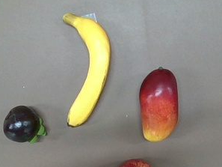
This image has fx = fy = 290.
### I'm wondering how far the banana at pixel 91,71 is from the spot at pixel 181,126.
187 mm

### From the camera, how far is the banana at pixel 91,71?
481 mm

### Kindly provide the distance between the spot at pixel 202,56 and the spot at pixel 134,86.
127 mm

### depth of the spot at pixel 137,139
516 mm

